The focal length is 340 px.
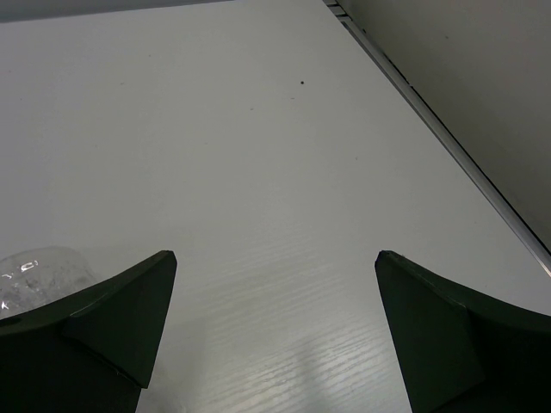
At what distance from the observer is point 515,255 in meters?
0.280

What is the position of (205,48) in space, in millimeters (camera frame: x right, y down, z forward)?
(-90, -191, 396)

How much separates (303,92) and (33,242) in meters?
0.285

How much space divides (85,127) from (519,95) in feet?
1.384

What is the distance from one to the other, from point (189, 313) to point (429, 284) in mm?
174

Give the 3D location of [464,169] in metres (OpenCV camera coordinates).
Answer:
(0.190, -0.043, 0.349)

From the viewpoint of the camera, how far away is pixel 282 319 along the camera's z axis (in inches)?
9.20

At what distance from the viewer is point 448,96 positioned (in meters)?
0.413

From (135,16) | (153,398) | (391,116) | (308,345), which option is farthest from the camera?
(135,16)

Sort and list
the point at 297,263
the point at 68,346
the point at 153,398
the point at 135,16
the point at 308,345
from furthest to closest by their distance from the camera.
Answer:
the point at 135,16
the point at 297,263
the point at 308,345
the point at 153,398
the point at 68,346

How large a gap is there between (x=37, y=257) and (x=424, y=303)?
0.848ft

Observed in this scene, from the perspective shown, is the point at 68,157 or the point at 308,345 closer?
the point at 308,345

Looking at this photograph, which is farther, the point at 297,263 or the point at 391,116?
the point at 391,116

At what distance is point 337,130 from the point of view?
342 mm

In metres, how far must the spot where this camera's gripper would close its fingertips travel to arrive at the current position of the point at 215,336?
0.105

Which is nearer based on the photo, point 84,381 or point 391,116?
point 84,381

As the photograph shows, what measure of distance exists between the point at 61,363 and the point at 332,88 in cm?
36.6

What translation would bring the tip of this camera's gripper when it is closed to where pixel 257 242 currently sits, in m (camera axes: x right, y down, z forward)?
(-0.016, 0.003, 0.116)

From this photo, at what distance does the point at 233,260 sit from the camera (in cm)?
25.4

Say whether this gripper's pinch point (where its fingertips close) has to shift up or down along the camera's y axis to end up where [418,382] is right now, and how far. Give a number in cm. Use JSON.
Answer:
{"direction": "down", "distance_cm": 3.3}

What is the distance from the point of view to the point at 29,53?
0.363m

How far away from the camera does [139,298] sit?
110 millimetres

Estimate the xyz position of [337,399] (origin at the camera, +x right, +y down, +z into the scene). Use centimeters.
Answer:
(3.4, 11.8, 21.0)

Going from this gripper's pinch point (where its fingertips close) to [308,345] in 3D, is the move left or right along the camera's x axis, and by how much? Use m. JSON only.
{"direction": "right", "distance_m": 0.021}

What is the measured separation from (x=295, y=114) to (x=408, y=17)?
9.37 inches

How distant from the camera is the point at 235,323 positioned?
230 mm

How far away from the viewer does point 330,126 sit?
0.344 m
